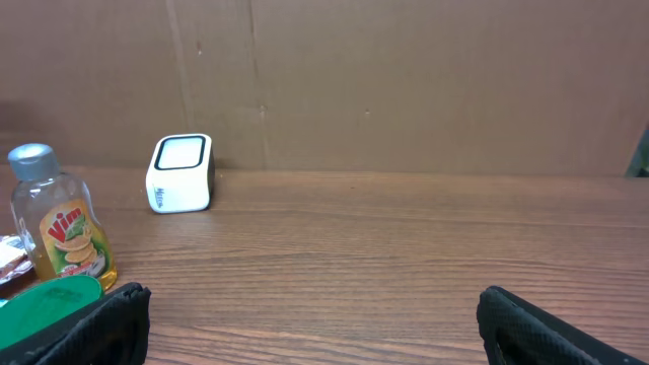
Relative to where the hand is now, is the yellow bottle left or right?
(A) left
(B) right
=> A
Estimate the distance between the camera and the yellow bottle.
(A) 30.6 centimetres
(B) 6.7 centimetres
(C) 65.3 centimetres
(D) 14.3 centimetres
=> A
